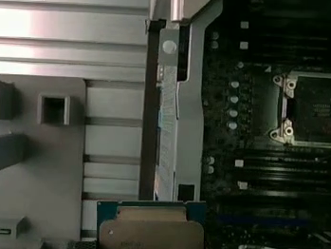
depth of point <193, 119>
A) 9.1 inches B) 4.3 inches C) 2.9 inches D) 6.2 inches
A)

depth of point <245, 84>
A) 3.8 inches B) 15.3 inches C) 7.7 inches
B)

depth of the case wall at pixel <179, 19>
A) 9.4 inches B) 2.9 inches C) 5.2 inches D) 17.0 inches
A)

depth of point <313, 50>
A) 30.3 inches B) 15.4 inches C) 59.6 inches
B)

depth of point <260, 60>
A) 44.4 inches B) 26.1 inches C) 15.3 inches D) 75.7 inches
C)

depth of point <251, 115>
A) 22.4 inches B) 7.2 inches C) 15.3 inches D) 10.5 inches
C)

